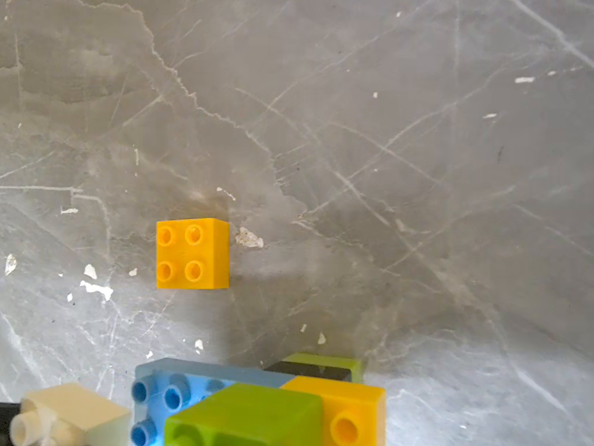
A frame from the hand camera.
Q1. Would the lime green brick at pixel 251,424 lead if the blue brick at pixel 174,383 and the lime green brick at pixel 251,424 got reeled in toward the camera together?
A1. Yes.

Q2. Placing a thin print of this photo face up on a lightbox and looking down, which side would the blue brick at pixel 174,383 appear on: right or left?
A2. Left.

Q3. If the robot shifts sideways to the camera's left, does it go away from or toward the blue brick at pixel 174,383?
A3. Toward.

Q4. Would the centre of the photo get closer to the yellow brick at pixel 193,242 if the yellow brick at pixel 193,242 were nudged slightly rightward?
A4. Yes.

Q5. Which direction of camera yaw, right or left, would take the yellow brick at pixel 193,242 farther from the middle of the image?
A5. Right.

